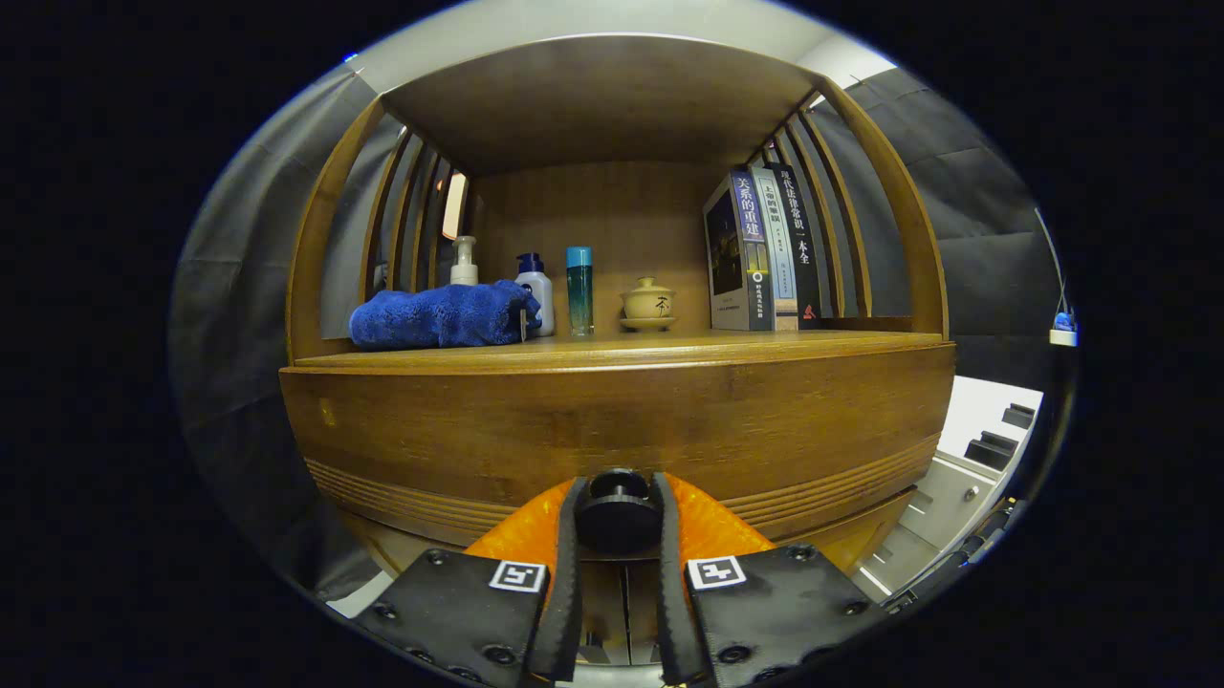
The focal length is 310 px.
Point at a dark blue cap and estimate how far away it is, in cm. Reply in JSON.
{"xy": [529, 261], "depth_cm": 44.5}
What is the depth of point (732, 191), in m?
0.341
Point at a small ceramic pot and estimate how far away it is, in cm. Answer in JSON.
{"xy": [647, 299], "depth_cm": 43.8}
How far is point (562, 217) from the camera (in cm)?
50.8
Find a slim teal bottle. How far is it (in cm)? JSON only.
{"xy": [579, 251], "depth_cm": 43.3}
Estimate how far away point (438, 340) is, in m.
0.243
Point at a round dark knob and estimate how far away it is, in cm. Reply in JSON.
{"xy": [618, 517], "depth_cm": 10.6}
